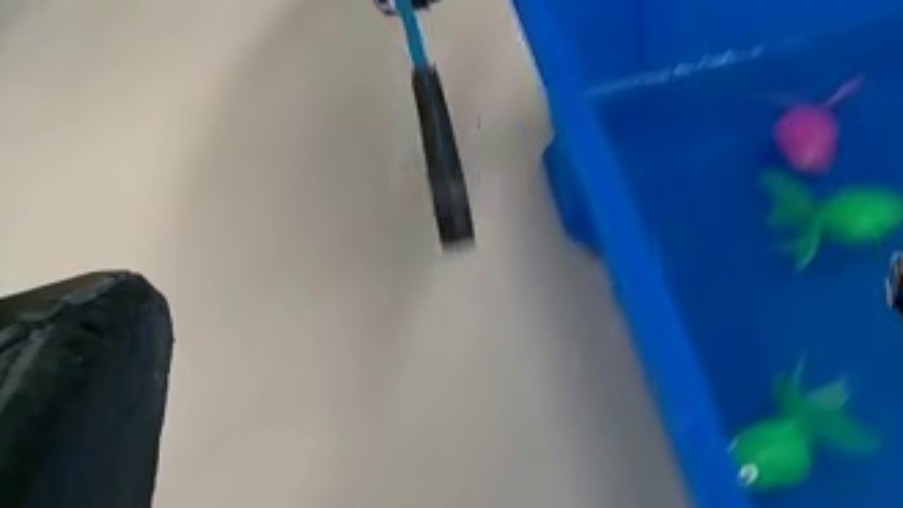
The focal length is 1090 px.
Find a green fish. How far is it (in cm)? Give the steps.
Location: (857, 218)
Endpoints: (769, 216), (888, 236)
Apparent size = sqrt((888 - 769)**2 + (236 - 216)**2) = 121 px
Actual size ~ 3.4 cm
Depth = focal length * actual size / apparent size = 1090 * 3.4 / 121 = 30.6 cm
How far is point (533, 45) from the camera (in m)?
0.28
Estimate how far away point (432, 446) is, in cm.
30.8
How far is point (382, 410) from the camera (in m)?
0.32
